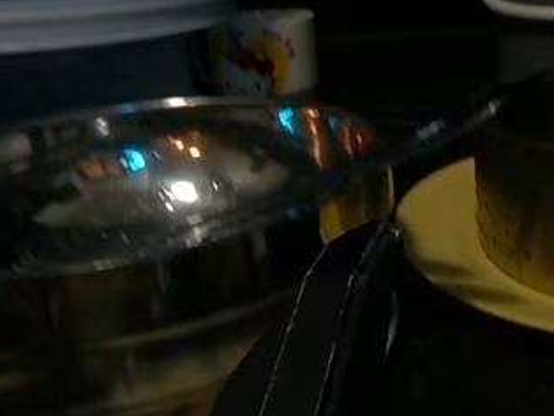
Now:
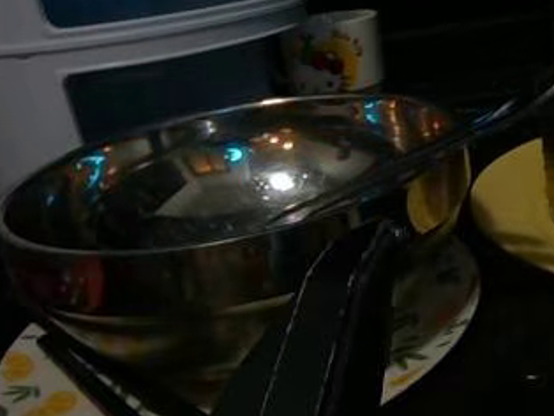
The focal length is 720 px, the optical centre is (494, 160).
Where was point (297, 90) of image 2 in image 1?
[220, 90]
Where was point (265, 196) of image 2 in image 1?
[168, 205]
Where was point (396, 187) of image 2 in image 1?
[311, 206]
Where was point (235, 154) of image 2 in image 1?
[134, 157]
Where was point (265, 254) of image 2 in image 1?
[154, 279]
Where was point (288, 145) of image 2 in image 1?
[195, 152]
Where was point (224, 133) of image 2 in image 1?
[122, 133]
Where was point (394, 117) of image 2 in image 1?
[314, 127]
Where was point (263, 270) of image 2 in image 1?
[146, 297]
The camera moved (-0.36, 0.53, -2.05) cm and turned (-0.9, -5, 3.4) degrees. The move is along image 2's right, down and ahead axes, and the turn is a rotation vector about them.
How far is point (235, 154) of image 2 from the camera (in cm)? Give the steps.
Match in image 1: (134, 157)
Lens distortion: small
With the camera's turn undone = (134, 157) rotated by (0.9, 5, -3.4) degrees = (210, 165)
Disparity in x = 210 − 235 = -25 px
Pixels from centre = 210 − 494 = -284 px
Depth = (focal length × move right − pixels from centre × move ahead) / disparity = (720 × (-0.36) − (-284) × (-2.05)) / (-25) = (-259.2 − 582.2) / (-25) = -841.4 / (-25) = 33.7 cm
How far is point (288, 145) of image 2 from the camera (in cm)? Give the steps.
Match in image 1: (195, 152)
Lens distortion: small
With the camera's turn undone = (195, 152) rotated by (0.9, 5, -3.4) degrees = (266, 156)
Disparity in x = 266 − 288 = -22 px
Pixels from centre = 266 − 494 = -228 px
Depth = (focal length × move right − pixels from centre × move ahead) / disparity = (720 × (-0.36) − (-228) × (-2.05)) / (-22) = (-259.2 − 467.4) / (-22) = -726.6 / (-22) = 33.0 cm
